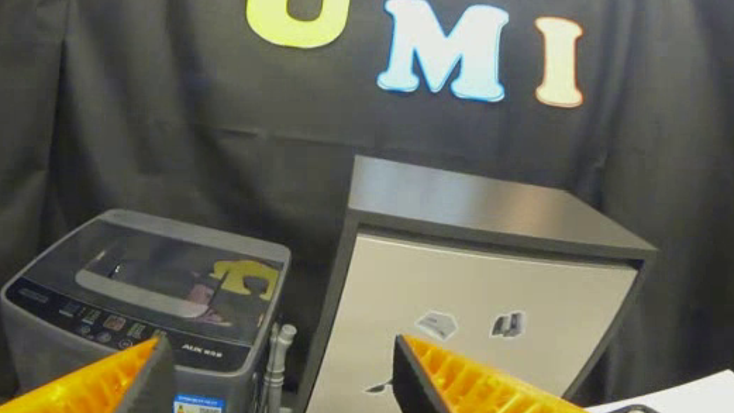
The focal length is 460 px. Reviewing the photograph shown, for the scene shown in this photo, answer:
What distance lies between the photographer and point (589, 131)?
129.9cm

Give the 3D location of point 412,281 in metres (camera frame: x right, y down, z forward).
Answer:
(0.053, 0.098, 0.518)

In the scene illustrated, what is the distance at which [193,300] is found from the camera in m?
0.617

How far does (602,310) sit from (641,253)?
0.097 meters

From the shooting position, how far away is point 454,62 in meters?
1.213

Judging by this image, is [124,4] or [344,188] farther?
[344,188]

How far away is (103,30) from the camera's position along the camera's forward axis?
3.089 feet

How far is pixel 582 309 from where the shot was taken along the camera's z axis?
0.528 m

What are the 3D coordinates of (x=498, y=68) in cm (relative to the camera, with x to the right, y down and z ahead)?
(38.5, -43.5, 122.5)

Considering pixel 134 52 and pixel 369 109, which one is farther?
pixel 369 109

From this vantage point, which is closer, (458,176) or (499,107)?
(458,176)

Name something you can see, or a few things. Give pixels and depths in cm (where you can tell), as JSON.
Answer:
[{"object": "small grey top-loading washing machine", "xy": [147, 323], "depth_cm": 54.0}, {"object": "silver mini fridge", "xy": [455, 333], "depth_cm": 53.9}, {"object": "white board", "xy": [714, 412]}]

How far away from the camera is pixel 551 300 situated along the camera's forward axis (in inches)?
20.62

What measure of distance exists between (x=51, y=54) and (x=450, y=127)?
42.18 inches

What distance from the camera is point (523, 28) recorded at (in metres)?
1.214

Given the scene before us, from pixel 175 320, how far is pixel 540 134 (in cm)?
112.3

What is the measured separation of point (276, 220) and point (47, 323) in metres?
0.788

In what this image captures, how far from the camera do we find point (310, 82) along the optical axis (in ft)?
3.875
